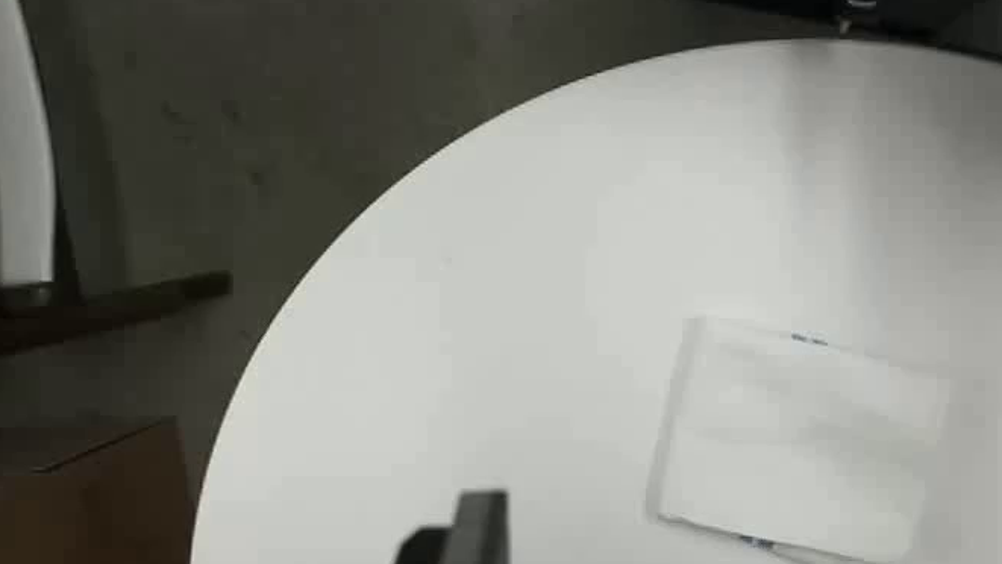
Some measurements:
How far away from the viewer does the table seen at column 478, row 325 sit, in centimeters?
77.0
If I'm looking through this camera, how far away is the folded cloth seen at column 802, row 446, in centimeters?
74.0
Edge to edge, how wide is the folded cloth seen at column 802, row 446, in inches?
7.0
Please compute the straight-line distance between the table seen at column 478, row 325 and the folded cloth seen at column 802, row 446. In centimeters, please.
23.6
